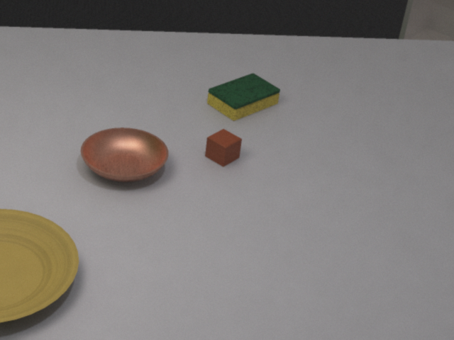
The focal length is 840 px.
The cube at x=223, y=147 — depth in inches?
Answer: Roughly 43.2 in
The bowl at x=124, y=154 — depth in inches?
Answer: Roughly 43.6 in
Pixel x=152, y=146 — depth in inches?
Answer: Roughly 43.6 in
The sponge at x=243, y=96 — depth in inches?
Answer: Roughly 48.1 in
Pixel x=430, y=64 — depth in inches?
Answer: Roughly 56.2 in
